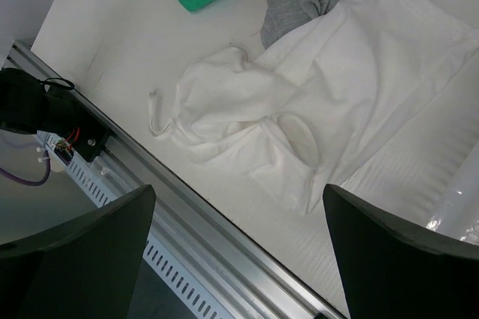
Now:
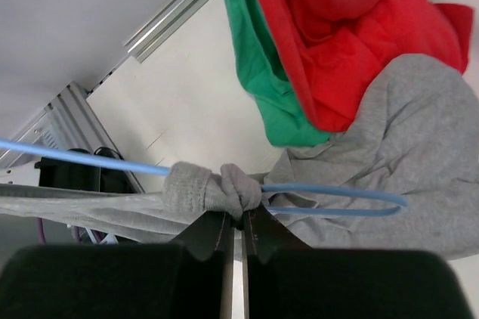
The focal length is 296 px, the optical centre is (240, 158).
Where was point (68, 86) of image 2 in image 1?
[14, 46]
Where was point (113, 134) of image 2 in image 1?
[59, 69]
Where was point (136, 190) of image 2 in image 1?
[87, 108]
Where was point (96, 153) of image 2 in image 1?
[46, 89]
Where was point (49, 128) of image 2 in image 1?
hidden
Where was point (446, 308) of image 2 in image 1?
on the gripper
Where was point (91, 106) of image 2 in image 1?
[36, 54]
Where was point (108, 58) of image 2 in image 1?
[40, 6]
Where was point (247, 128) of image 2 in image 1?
[167, 10]
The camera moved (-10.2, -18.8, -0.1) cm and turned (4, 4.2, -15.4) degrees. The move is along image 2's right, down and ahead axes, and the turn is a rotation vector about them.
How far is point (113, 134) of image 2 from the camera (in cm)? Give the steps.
Match in image 1: (59, 69)
Lens distortion: small
Without the rotation = (59, 69) rotated by (-4, -4.2, 15.4) degrees = (62, 39)
Shift in y = 39 - 134 = -95 px
Pixels from centre = 39 - 158 = -119 px
Depth = (focal length · move down - pixels from centre · move ahead) / shift = (296 · (-18.8) - (-119) · (-0.1)) / (-95) = (-5564.8 - 11.9) / (-95) = -5576.7 / (-95) = 58.7 cm
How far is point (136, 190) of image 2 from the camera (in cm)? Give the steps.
Match in image 1: (87, 108)
Lens distortion: small
Without the rotation = (87, 108) rotated by (-4, -4.2, 15.4) degrees = (78, 85)
Shift in y = 85 - 190 = -105 px
Pixels from centre = 85 - 158 = -73 px
Depth = (focal length · move down - pixels from centre · move ahead) / shift = (296 · (-18.8) - (-73) · (-0.1)) / (-105) = (-5564.8 - 7.3) / (-105) = -5572.1 / (-105) = 53.1 cm
